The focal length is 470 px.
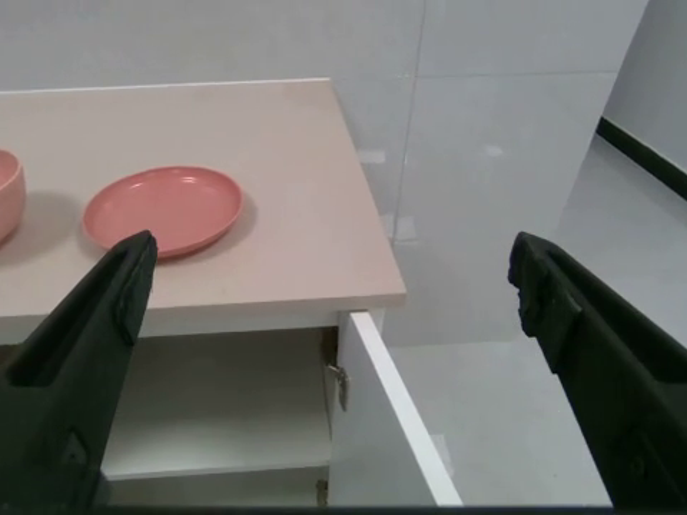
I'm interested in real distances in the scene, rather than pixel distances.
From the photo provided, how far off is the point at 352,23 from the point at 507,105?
35.4 centimetres

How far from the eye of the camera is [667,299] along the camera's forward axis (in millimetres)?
1483

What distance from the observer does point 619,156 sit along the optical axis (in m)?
2.004

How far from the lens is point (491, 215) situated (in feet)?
3.759

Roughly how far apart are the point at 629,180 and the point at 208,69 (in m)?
1.711

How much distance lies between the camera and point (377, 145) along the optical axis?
0.979 metres

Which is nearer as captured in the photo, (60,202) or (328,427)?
(60,202)

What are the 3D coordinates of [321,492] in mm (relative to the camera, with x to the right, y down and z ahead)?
(-40, 401, 793)

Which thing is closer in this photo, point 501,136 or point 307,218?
point 307,218

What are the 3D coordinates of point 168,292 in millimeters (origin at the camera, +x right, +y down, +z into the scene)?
(-158, 32, 407)

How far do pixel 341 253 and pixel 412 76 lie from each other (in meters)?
0.568

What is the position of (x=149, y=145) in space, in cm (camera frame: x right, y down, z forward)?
(-27.4, -15.8, 63.7)

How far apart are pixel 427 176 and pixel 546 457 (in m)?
0.697

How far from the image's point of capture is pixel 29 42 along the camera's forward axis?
0.768 metres

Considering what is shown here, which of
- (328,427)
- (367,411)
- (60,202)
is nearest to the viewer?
(367,411)

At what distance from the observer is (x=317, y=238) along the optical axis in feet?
1.564

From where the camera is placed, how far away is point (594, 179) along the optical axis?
6.230 feet

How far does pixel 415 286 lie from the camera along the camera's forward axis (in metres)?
1.249

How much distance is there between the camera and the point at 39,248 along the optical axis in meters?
0.450

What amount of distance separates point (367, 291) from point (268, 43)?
597 mm

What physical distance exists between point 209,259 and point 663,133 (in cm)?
201.4

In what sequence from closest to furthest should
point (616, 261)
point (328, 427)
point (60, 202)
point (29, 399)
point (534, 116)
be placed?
point (29, 399) < point (60, 202) < point (328, 427) < point (534, 116) < point (616, 261)

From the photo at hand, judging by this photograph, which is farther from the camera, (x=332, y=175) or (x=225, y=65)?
(x=225, y=65)
